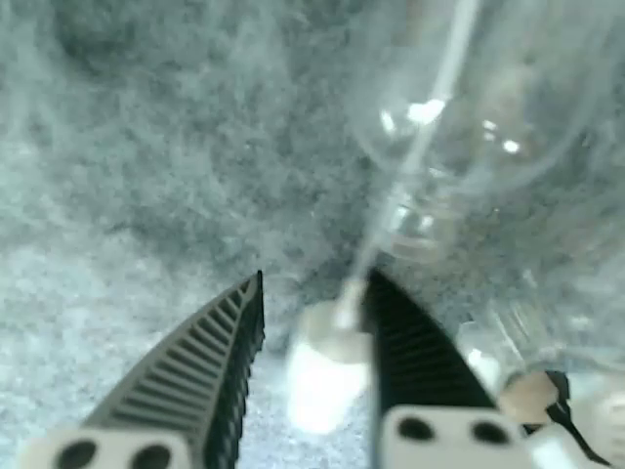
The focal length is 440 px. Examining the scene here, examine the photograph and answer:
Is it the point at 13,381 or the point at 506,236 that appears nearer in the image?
the point at 506,236

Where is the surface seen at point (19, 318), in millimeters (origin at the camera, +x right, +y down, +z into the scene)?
(-89, 25, 134)

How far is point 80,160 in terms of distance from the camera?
11.3 centimetres

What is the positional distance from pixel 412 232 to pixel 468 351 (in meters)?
0.047

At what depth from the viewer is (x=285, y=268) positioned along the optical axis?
0.127 m

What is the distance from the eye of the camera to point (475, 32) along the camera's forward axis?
101 mm

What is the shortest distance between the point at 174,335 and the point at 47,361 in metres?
0.069

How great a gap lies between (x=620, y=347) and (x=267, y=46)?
139 mm

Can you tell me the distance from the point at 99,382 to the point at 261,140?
98 mm

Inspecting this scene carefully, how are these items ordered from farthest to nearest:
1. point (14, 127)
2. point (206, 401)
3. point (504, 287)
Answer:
point (504, 287), point (14, 127), point (206, 401)

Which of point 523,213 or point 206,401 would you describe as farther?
point 523,213

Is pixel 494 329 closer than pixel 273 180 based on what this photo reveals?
No

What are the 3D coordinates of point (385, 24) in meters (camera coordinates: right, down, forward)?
(0.017, -0.048, 0.100)

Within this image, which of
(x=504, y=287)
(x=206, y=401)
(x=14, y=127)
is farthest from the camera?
(x=504, y=287)

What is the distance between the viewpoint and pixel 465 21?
10.0 cm

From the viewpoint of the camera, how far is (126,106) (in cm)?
10.7

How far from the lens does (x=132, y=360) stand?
0.141 m

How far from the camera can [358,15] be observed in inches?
3.92

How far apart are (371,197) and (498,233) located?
3.7cm

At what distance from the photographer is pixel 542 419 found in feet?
0.503

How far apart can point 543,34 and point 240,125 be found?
0.242 feet

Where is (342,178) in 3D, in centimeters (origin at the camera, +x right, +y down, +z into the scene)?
(0.8, -1.5, 11.6)

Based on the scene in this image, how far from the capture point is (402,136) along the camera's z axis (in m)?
0.111
